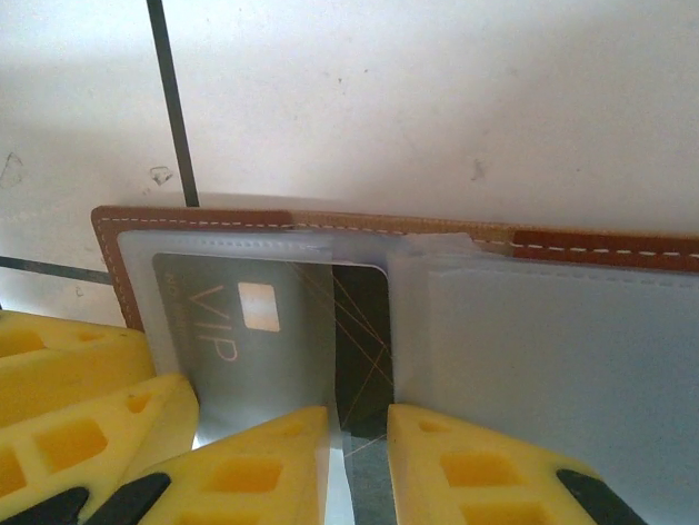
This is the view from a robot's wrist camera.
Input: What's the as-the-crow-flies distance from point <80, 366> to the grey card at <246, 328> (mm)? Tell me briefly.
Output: The direct distance between point <80, 366> and the grey card at <246, 328> works out to 44 millimeters.
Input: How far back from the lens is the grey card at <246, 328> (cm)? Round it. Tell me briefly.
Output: The grey card at <246, 328> sits 9 centimeters from the camera.
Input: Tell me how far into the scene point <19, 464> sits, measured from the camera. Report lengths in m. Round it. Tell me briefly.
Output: The distance from the camera to point <19, 464> is 0.07 meters.
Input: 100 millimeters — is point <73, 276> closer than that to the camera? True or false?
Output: False
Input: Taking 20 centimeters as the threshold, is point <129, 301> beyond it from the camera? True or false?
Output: False
